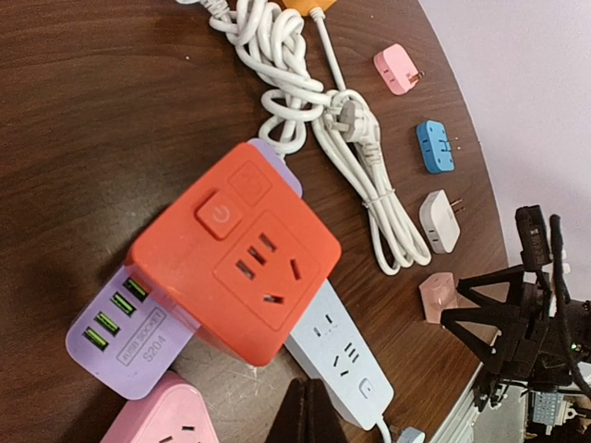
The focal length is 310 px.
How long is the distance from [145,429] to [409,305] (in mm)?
262

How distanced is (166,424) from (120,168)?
141 millimetres

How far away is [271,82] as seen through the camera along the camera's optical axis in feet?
0.73

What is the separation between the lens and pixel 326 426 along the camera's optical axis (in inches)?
2.53

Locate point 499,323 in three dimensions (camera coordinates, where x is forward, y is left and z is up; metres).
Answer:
(0.219, -0.165, -0.078)

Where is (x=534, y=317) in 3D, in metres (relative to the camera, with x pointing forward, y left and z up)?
(0.206, -0.195, -0.073)

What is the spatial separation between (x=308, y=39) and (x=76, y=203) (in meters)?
0.25

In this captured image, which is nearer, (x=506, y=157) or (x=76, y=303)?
(x=76, y=303)

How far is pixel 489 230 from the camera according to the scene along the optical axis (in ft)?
1.55

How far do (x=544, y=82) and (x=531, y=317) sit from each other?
0.45 m

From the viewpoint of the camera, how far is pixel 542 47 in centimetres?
37.4

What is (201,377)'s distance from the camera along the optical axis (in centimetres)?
17.0

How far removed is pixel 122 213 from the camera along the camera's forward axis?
0.15 meters

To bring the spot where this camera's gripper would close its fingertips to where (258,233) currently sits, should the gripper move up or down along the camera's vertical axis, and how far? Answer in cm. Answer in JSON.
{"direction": "up", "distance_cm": 5.2}

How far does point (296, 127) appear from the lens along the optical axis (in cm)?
21.2

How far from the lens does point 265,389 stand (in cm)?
19.5

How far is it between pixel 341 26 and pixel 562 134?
1.438 ft

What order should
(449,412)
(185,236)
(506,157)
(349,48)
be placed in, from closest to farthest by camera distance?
(185,236) < (349,48) < (449,412) < (506,157)

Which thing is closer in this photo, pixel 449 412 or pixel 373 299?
pixel 373 299

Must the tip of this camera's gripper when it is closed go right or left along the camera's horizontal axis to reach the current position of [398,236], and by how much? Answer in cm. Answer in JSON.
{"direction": "right", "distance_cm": 8.0}

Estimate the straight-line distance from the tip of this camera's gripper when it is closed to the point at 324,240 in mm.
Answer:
57

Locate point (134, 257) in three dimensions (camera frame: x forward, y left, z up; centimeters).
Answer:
(8.0, 4.9, -0.8)

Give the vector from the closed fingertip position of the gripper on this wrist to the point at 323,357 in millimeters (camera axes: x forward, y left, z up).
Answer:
(100, -12, -31)

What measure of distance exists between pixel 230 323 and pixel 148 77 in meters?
0.17

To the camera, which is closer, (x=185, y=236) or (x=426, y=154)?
(x=185, y=236)

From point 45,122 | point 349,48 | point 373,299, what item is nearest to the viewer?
point 45,122

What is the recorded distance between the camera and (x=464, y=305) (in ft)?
1.20
